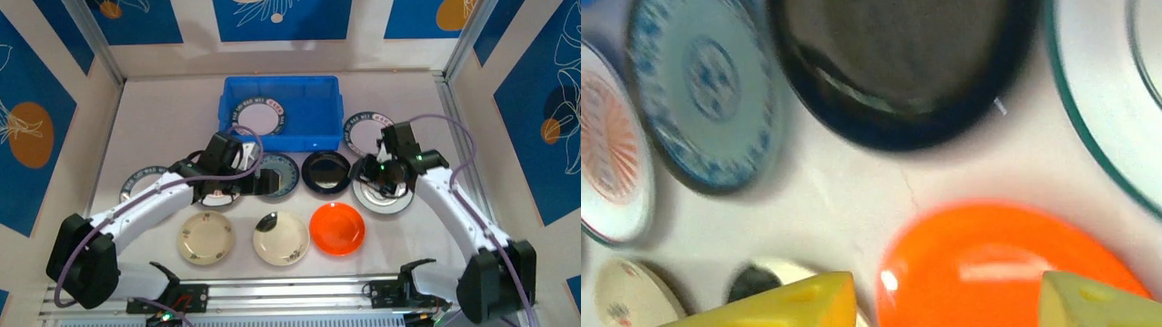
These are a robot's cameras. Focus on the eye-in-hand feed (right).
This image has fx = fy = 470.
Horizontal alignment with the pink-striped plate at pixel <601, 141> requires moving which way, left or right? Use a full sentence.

To grasp the pink-striped plate at pixel <601, 141>, the jaws have to slide left.

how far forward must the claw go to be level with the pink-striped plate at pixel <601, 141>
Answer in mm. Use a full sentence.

Ignoring sideways offset, the pink-striped plate at pixel <601, 141> is ahead of the fingertips along the gripper's axis by 271 mm.

